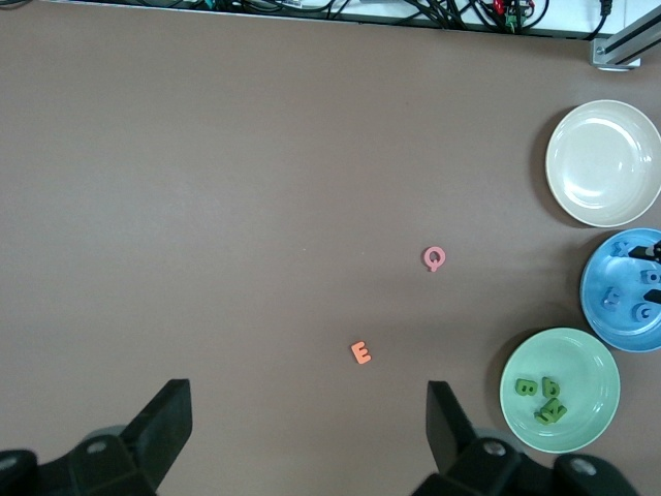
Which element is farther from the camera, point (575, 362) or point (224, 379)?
point (575, 362)

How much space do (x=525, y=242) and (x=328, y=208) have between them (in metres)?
0.320

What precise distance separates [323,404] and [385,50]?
55.6 centimetres

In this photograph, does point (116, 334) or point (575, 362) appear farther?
point (575, 362)

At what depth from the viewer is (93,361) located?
587 mm

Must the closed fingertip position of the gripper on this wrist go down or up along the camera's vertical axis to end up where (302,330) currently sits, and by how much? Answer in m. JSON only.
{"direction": "down", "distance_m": 0.057}

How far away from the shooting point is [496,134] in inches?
24.87

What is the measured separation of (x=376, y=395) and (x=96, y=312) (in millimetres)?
440

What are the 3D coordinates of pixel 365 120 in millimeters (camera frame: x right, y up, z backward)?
(48, 203, -614)

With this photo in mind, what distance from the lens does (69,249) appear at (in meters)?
0.581

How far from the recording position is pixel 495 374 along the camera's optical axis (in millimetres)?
640

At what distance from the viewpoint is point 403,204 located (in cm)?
62.2

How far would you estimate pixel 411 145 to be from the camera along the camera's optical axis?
0.621 metres

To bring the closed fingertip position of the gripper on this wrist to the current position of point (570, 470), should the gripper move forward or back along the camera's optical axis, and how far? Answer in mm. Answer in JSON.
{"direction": "back", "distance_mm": 70}

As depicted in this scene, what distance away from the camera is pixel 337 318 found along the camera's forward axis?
24.29 inches

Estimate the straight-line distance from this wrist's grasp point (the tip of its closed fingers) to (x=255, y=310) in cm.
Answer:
45.6

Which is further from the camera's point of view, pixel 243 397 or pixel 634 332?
pixel 634 332

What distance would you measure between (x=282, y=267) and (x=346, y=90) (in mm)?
287

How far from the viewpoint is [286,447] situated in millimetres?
614

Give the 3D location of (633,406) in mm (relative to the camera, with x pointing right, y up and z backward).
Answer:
(499, -257, -661)

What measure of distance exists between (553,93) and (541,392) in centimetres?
48.1

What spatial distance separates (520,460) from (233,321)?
54.2 cm

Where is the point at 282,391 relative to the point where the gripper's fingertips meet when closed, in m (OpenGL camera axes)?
(-0.068, -0.150, -0.448)

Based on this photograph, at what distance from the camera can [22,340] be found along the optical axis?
1.899 feet

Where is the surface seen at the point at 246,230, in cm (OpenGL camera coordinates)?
(-13.1, 3.2, -60.3)
